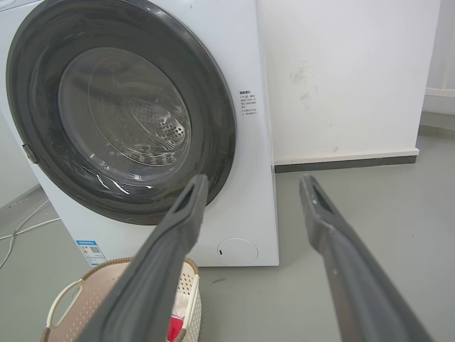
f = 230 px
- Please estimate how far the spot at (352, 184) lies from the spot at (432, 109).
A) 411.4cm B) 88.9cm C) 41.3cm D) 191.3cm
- B) 88.9cm
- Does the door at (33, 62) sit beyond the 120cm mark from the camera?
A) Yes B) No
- B) No
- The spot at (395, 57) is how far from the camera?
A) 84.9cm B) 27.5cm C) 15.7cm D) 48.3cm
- A) 84.9cm
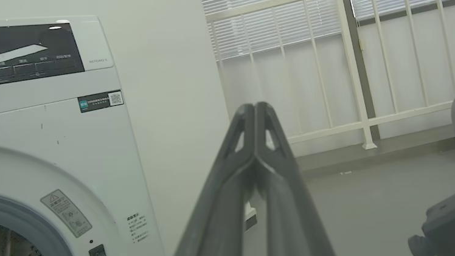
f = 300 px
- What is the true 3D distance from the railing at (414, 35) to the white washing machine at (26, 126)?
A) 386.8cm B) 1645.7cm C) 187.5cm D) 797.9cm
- C) 187.5cm
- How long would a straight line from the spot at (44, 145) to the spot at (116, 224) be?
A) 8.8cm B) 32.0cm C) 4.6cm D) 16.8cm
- D) 16.8cm
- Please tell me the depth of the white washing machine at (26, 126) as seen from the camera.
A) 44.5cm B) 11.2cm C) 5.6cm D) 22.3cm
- A) 44.5cm
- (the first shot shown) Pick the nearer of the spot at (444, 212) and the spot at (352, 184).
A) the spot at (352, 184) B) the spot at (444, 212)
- B) the spot at (444, 212)
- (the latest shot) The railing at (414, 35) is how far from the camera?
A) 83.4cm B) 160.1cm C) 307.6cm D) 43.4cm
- B) 160.1cm
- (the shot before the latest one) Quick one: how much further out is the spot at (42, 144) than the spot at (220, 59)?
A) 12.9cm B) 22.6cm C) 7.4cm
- A) 12.9cm
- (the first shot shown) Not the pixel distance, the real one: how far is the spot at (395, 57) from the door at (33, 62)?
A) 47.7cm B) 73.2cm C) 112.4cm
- C) 112.4cm
